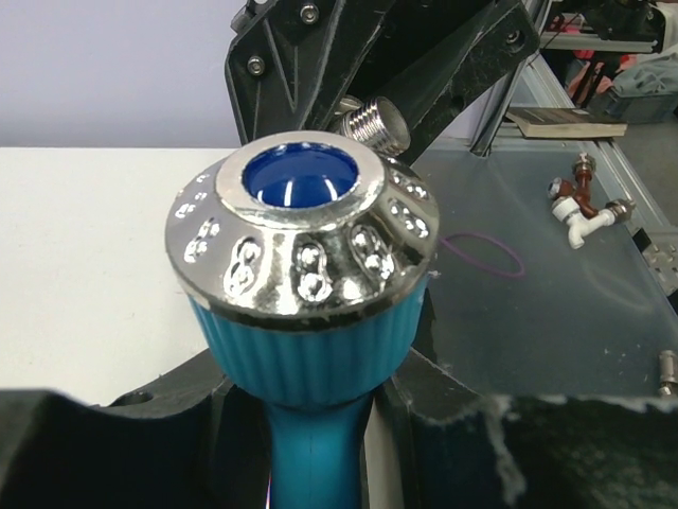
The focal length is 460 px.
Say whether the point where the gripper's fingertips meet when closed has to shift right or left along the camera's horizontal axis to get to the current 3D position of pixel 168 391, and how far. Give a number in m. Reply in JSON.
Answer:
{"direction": "left", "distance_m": 0.024}

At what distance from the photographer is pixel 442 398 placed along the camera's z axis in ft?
0.24

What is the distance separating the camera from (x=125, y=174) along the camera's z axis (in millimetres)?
749

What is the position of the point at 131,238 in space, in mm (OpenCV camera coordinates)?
(-305, -24, 673)

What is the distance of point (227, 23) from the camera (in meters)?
0.68

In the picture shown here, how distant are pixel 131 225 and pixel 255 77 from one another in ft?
1.90

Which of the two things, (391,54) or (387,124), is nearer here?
(387,124)

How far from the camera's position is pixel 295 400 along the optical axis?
66 millimetres

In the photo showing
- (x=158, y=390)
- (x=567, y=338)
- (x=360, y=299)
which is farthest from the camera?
(x=567, y=338)

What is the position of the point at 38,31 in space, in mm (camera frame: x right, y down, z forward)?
(-439, -326, 667)

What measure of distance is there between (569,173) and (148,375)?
77.4 cm

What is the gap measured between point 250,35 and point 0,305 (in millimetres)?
600

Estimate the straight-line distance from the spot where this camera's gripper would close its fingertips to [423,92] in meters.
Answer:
0.09

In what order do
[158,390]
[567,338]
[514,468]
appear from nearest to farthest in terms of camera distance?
[514,468], [158,390], [567,338]

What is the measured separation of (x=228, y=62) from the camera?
0.18m

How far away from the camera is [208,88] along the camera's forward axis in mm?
762

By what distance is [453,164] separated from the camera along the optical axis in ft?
2.72

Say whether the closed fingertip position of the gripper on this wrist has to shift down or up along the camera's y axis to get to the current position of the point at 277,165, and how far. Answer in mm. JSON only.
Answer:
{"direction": "up", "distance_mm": 31}

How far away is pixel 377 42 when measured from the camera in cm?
18.3

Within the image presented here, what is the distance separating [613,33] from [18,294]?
142.4 centimetres

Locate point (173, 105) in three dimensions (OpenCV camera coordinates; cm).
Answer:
(-28.2, -25.3, 78.1)

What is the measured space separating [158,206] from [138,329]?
214 mm

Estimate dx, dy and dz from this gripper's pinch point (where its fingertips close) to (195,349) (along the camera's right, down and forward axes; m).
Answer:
(-0.176, 0.101, 0.427)

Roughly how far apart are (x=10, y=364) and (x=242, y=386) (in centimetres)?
61.3

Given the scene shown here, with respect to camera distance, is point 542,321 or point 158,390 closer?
point 158,390

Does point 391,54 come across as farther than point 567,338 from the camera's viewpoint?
No

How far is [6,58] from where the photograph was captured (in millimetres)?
694
